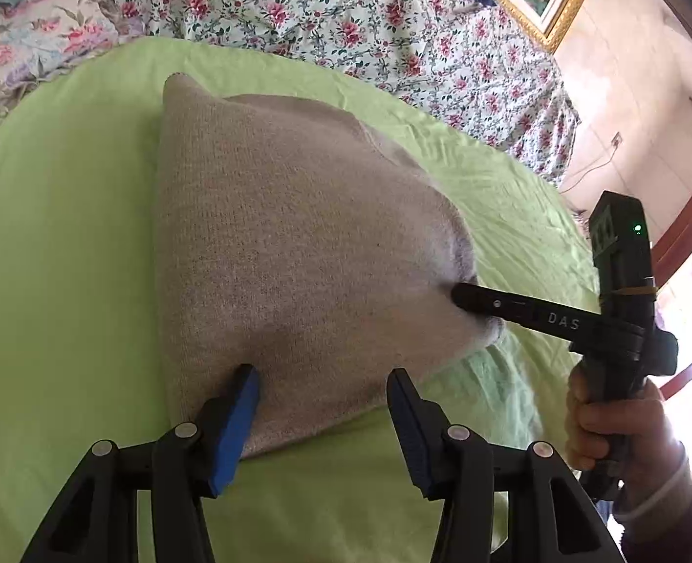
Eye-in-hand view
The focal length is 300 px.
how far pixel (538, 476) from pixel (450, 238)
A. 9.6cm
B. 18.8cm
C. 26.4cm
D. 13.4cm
B.
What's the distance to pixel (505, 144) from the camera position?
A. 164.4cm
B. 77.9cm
B.
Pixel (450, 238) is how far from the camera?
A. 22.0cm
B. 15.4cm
A.
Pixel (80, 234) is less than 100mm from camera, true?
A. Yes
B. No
B.
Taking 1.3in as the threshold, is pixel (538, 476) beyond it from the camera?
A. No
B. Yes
B.
